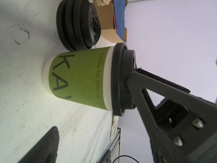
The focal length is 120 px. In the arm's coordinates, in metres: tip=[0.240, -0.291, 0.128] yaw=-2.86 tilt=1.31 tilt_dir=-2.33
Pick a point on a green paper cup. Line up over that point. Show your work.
Green paper cup: at (78, 77)
Spot straight below the gripper: (5, 117)
Gap right in the picture ≈ 0.035 m
Gap up in the picture ≈ 0.038 m
Picture right, in the arm's axes = (cos(yaw), sin(yaw)) = (cos(-2.86), sin(-2.86)) = (-0.961, -0.278)
Picture up, in the arm's axes = (-sin(yaw), cos(yaw)) = (0.278, -0.961)
Move = gap right × picture right + gap up × picture up = 0.035 × (-0.961, -0.278) + 0.038 × (0.278, -0.961) = (-0.023, -0.046) m
Goal = tip + move = (0.240, -0.291) + (-0.023, -0.046) = (0.217, -0.337) m
Length of the move = √((-0.023)² + (-0.046)²) = 0.051 m
Lined up to begin with (within 0.02 m)? 0.051 ≥ 0.02, so no
